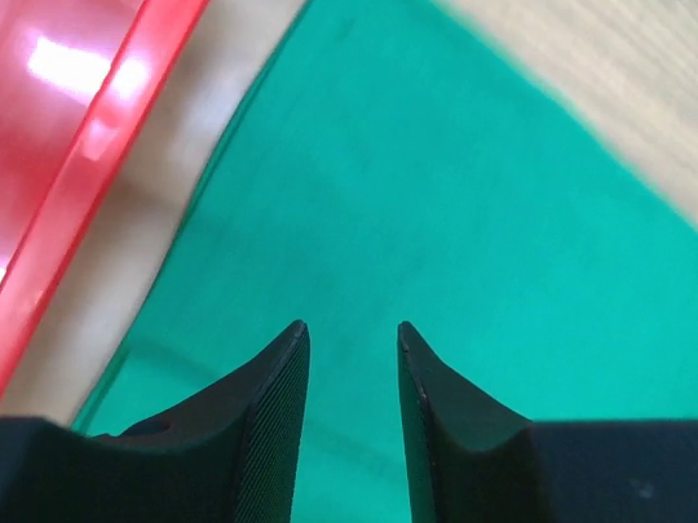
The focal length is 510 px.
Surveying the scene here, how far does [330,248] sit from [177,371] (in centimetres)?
9.3

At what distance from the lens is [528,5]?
0.253 m

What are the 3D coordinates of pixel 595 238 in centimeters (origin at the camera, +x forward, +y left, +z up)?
(29.1, -14.5, 1.4)

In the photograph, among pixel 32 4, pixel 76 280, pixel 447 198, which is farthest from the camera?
pixel 447 198

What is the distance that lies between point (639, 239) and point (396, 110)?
173 millimetres

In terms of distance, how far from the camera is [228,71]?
0.734 ft

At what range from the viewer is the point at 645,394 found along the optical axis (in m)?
0.323

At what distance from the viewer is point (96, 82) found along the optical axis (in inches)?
8.24

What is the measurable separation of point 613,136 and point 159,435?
0.291m

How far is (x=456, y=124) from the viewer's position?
255mm

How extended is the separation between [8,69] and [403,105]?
0.165 meters

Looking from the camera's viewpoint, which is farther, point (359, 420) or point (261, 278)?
point (359, 420)

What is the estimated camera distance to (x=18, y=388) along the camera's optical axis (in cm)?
22.6

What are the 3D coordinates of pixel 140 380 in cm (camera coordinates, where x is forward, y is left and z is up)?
(23.8, 9.7, -5.5)

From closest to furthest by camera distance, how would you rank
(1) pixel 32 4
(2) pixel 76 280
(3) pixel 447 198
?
(1) pixel 32 4, (2) pixel 76 280, (3) pixel 447 198

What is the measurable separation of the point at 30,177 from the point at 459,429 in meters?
0.209

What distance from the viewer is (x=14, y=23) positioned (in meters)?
0.199

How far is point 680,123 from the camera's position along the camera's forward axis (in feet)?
0.958

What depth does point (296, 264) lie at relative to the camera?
247 millimetres

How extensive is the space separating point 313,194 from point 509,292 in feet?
0.409

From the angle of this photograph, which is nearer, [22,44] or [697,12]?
[22,44]

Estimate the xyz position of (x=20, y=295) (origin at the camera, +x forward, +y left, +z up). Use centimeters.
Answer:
(15.2, 9.7, -1.0)
